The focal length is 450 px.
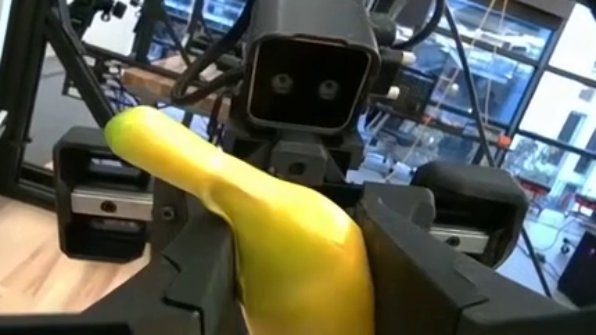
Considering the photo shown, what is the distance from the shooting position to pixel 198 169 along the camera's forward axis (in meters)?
0.09

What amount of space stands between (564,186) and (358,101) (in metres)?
4.92

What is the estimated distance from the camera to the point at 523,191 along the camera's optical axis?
0.19m

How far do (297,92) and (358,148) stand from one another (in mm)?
38

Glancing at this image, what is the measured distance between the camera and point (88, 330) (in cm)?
3.4

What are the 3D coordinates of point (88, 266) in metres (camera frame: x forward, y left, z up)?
(0.466, 0.222, -0.104)

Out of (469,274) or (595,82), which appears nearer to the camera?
(469,274)

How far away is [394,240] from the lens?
0.08 meters

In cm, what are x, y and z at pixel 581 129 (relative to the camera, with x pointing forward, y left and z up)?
(437.9, -263.7, 36.2)

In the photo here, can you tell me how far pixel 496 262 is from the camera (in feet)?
0.64

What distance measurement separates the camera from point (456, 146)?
13.891 ft

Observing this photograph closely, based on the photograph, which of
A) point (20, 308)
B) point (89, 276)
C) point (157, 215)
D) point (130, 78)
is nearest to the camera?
point (157, 215)

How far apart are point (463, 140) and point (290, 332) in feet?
14.46

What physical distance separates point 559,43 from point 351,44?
4886 mm

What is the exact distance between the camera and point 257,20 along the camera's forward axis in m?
0.17

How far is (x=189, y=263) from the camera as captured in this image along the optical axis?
0.236 feet

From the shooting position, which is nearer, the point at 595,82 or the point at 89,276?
the point at 89,276

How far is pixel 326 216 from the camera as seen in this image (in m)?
0.09

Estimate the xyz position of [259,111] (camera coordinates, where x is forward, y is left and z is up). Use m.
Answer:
(0.184, 0.016, 0.023)

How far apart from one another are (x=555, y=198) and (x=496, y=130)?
2.677 feet

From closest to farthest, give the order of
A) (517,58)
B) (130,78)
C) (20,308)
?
(20,308) < (130,78) < (517,58)

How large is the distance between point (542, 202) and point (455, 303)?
4.90 meters

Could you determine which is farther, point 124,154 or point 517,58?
point 517,58
